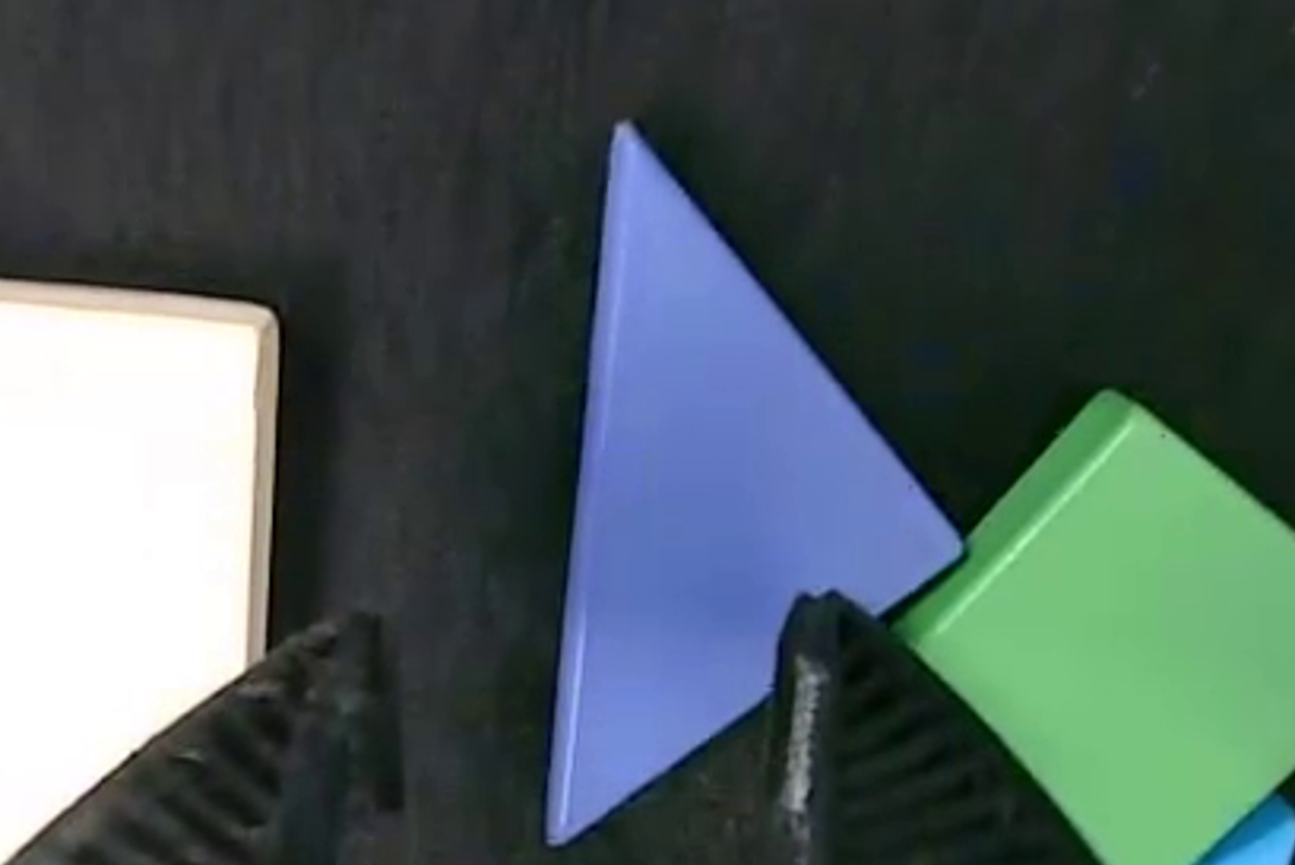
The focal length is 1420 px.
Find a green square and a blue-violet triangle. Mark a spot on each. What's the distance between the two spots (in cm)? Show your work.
Green square: pixel (1157, 628), depth ≈ 12.7 cm
Blue-violet triangle: pixel (713, 489), depth ≈ 12.4 cm
Difference across the image ≈ 4.1 cm
Depth difference = 12.7 − 12.4 = 0.3 cm
Total distance = √(difference across the image² + depth difference²) = √(4.1² + 0.3²) = 4.1 cm
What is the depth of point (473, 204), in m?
0.127
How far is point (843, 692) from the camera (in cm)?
11.3
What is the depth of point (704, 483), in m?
0.124
